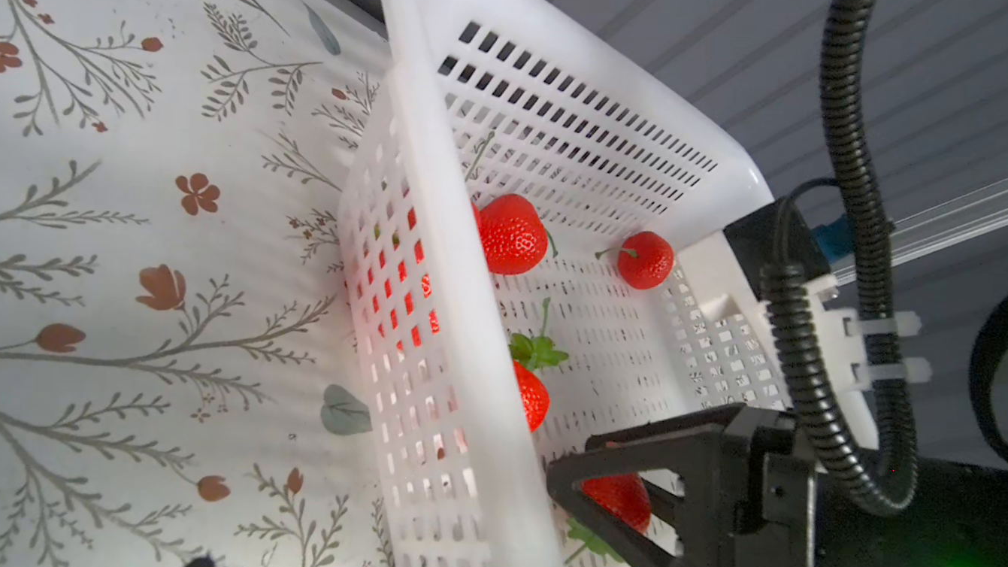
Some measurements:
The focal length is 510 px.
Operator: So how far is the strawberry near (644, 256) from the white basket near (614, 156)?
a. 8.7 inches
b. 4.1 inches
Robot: b
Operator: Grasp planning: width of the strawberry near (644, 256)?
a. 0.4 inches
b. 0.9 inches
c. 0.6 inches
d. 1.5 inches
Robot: d
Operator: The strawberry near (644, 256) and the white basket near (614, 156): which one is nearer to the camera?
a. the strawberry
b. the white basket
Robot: b
